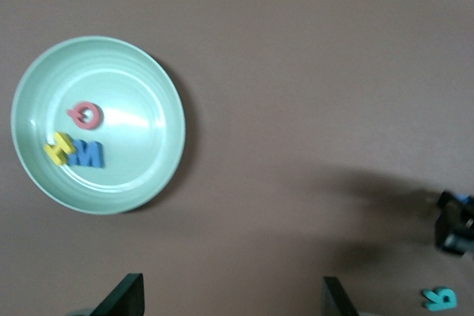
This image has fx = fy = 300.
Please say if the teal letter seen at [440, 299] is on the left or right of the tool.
Right, judging by the image.
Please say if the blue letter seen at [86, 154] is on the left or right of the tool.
Left, judging by the image.
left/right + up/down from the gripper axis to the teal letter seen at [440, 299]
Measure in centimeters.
Move 24 centimeters to the right and 11 centimeters down.
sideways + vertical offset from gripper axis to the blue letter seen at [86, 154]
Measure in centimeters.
Aligning the claw with the blue letter seen at [86, 154] in the gripper's frame takes 19 centimeters to the left and 7 centimeters up.
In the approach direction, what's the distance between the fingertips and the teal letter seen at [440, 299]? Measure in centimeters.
20 centimeters from the fingertips.
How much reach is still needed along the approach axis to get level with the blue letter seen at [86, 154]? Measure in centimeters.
Still 20 centimeters.
